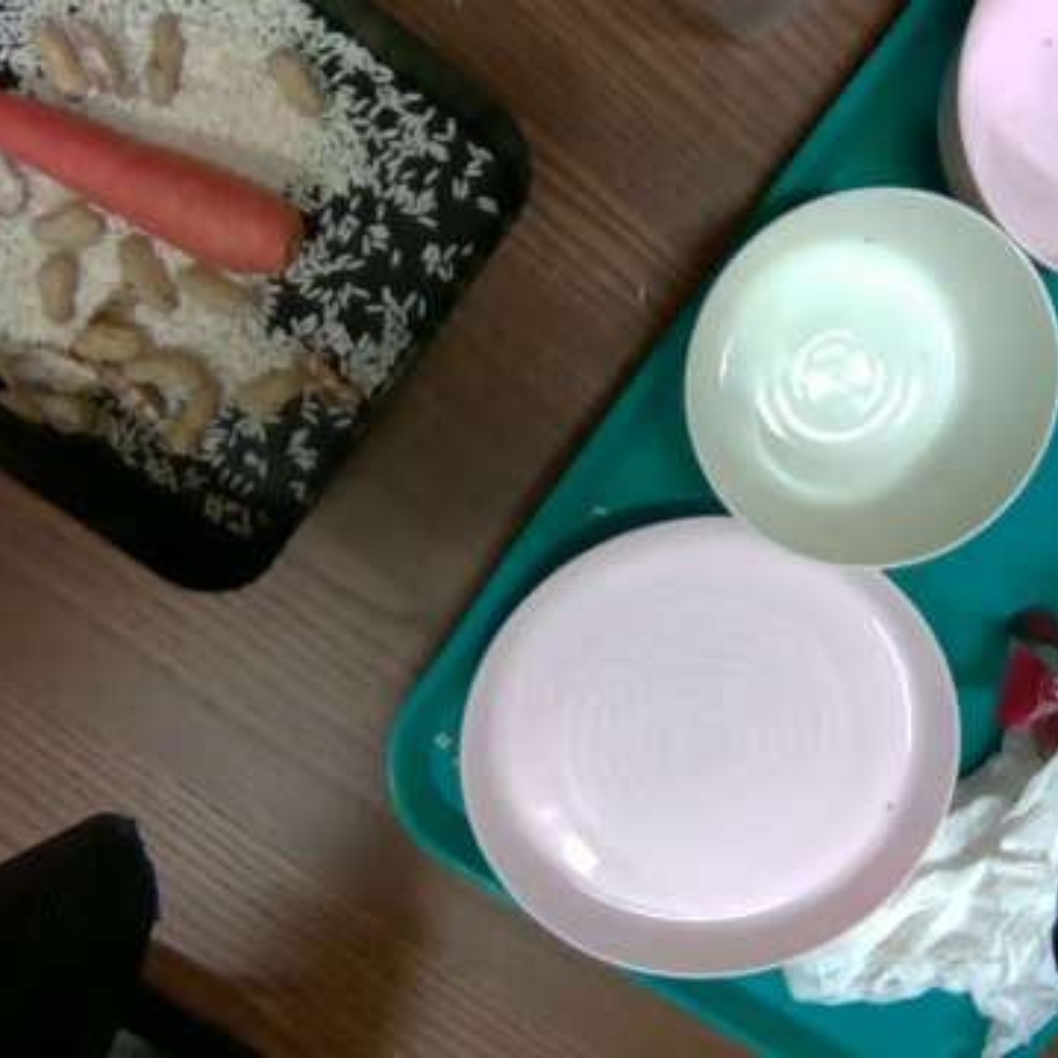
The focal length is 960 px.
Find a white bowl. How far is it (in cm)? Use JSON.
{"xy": [877, 342], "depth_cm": 33.4}
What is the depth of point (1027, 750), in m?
0.357
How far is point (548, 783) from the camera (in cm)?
37.2
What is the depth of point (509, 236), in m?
0.333
